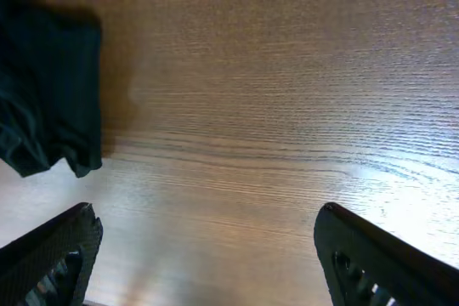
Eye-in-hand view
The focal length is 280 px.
The separation between the fingertips and the black garment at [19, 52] measures 246 millimetres.
